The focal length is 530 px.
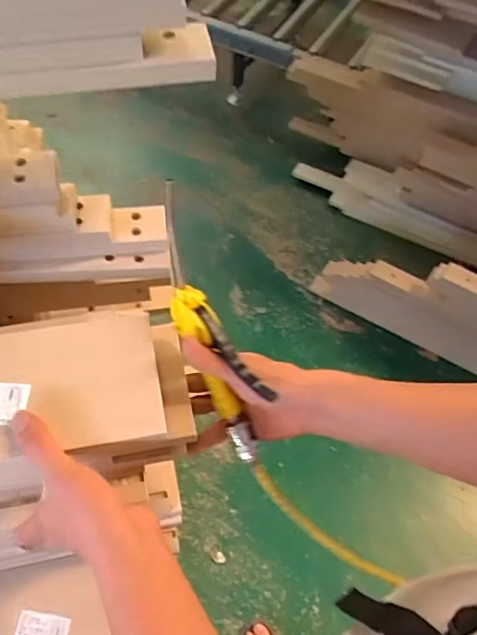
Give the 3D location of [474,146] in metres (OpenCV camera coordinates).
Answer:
(0.758, -0.549, 1.788)

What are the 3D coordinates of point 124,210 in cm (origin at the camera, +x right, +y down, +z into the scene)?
(-12.4, -11.5, 57.7)

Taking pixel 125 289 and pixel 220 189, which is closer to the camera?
pixel 125 289

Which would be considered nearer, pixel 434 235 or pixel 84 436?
pixel 84 436

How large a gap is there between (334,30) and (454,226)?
928 mm

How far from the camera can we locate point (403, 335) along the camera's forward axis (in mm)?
1784

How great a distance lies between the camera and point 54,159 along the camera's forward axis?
20.40 inches

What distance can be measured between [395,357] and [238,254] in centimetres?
65.4

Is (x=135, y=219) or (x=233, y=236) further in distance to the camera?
(x=233, y=236)

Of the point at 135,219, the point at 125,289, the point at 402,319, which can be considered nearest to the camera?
the point at 135,219

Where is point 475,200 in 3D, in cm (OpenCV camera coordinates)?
(79.0, -38.7, 184.2)

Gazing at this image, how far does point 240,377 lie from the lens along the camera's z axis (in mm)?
450

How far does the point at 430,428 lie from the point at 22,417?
336mm

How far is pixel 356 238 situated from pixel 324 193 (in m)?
0.25

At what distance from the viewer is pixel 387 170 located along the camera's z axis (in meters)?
2.02

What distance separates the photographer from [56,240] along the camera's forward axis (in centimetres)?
54.4

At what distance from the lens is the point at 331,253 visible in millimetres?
1974

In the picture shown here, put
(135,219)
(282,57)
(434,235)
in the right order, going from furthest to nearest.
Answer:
(282,57), (434,235), (135,219)

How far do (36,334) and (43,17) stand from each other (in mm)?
247

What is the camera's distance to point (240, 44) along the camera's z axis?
2.12m

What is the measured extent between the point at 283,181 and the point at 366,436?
1.83m

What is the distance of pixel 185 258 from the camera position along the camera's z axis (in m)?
1.86

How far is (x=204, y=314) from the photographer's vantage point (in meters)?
0.46
